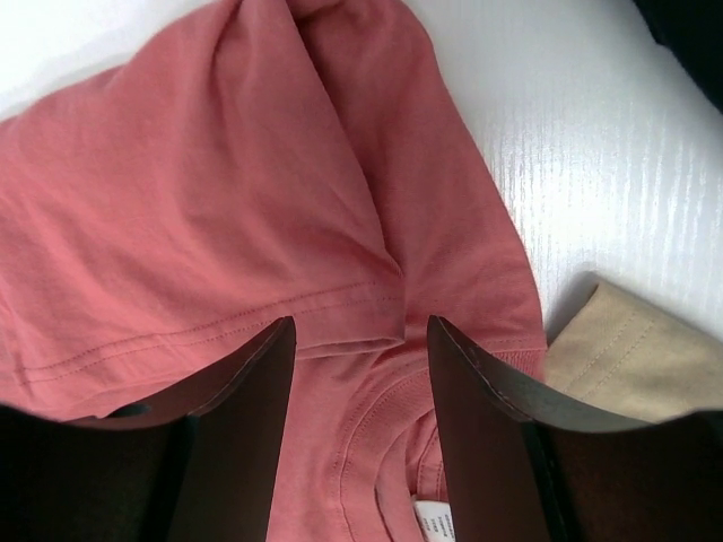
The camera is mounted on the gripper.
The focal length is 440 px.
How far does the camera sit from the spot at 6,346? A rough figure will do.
I'd say 0.22 metres.

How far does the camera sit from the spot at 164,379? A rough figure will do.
I'd say 0.21 metres.

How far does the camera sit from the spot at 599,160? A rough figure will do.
I'd say 0.15 metres.

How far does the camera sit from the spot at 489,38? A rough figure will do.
I'd say 0.15 metres.

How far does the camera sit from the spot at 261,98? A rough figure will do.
I'd say 0.15 metres.

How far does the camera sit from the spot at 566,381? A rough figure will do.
I'd say 0.17 metres.

